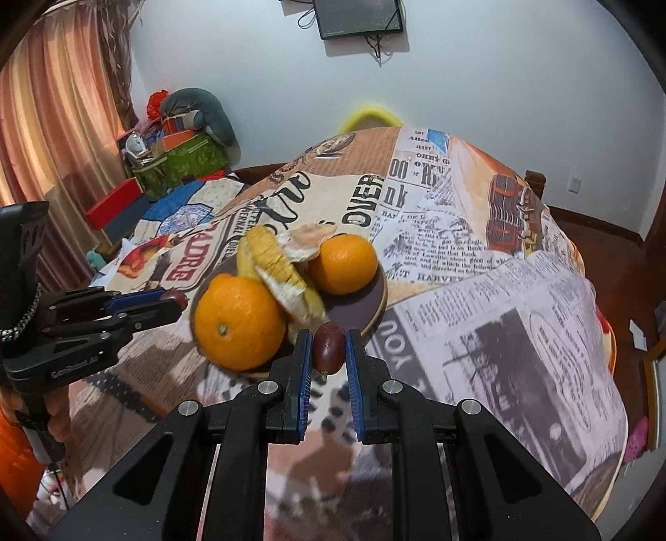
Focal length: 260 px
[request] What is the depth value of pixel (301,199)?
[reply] Approximately 40.7 cm.
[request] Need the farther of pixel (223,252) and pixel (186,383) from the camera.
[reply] Pixel (223,252) is farther.
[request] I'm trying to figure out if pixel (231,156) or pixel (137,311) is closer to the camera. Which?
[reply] The nearer one is pixel (137,311).
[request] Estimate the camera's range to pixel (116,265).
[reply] Its depth is about 65.0 cm.
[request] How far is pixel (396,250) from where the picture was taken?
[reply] Roughly 28.2 cm.
